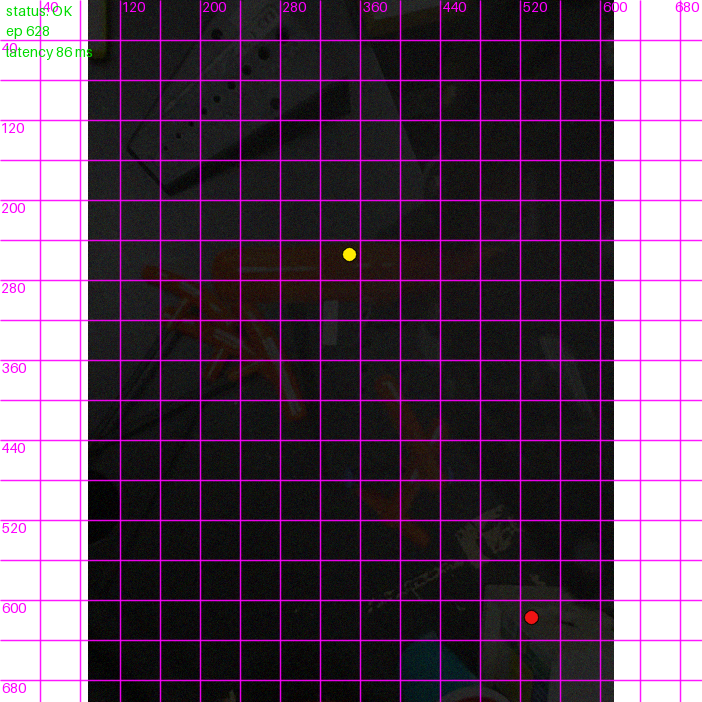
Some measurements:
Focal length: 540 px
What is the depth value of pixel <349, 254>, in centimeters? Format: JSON {"answer_cm": 15.0}
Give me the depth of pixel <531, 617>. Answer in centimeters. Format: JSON {"answer_cm": 49.4}
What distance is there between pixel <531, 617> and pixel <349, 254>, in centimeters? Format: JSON {"answer_cm": 47.5}
